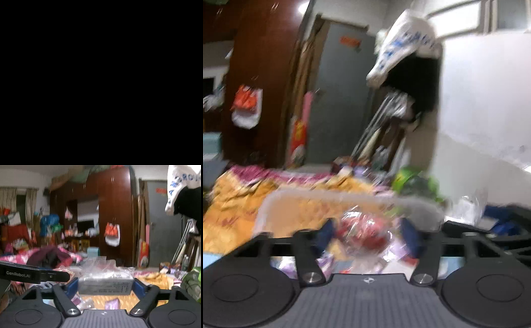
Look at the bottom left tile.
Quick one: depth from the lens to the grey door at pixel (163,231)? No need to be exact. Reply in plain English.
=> The distance from the camera to the grey door at pixel (163,231) comes out to 2.1 m.
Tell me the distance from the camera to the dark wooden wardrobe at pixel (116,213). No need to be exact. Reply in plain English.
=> The dark wooden wardrobe at pixel (116,213) lies at roughly 2.3 m from the camera.
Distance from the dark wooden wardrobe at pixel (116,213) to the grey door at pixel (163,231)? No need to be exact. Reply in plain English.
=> A string stretched from the grey door at pixel (163,231) to the dark wooden wardrobe at pixel (116,213) would measure 1.1 m.
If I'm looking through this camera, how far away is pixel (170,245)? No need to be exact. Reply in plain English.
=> The camera sees pixel (170,245) at a depth of 2.1 m.
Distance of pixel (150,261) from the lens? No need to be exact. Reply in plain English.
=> The camera is separated from pixel (150,261) by 2.4 m.
